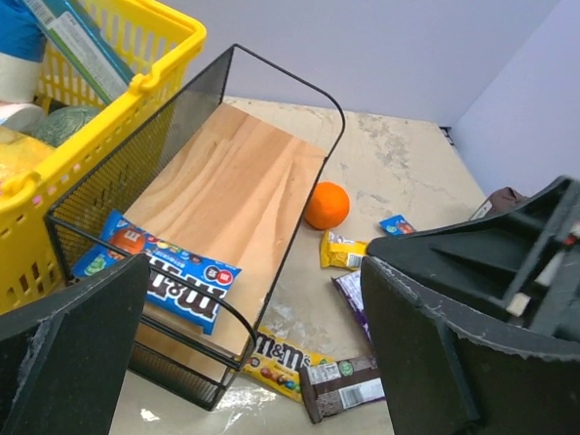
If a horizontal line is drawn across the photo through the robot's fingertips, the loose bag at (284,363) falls below it.
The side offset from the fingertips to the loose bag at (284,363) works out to 2.1 centimetres right.
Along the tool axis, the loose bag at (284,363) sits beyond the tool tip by 8.1 centimetres.
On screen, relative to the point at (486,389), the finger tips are higher.
